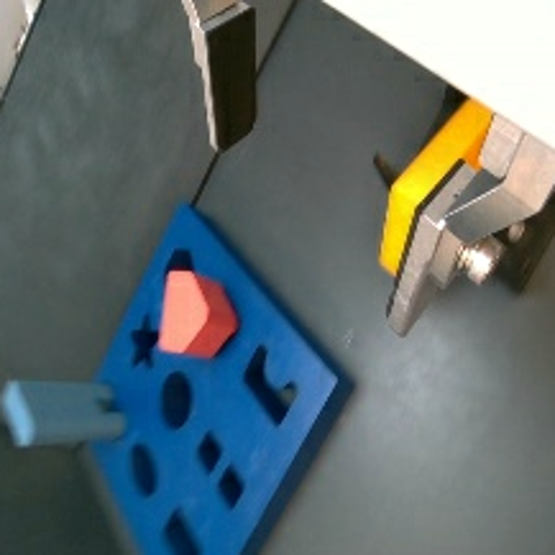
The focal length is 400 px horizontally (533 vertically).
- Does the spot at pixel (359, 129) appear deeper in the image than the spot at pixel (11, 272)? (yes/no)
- no
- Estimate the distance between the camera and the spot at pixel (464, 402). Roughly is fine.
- 0.32 m
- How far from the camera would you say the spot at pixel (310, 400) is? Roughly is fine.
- 0.33 m
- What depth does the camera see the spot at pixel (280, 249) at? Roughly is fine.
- 0.42 m
